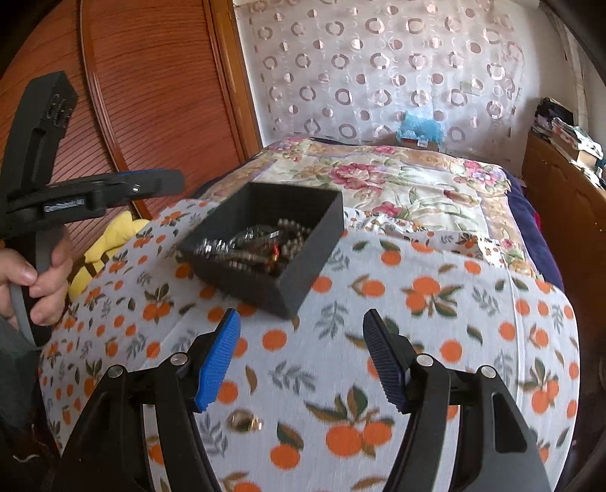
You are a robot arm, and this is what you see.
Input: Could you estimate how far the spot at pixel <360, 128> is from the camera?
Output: I'd say 67.6 inches.
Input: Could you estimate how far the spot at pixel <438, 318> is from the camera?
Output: Close to 6.7 inches.
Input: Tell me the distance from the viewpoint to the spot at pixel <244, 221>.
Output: Its depth is about 11.4 inches.
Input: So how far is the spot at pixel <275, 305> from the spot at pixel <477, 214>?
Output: They're about 33.5 inches apart.
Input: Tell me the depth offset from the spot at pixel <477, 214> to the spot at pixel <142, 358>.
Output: That's about -19.3 inches.
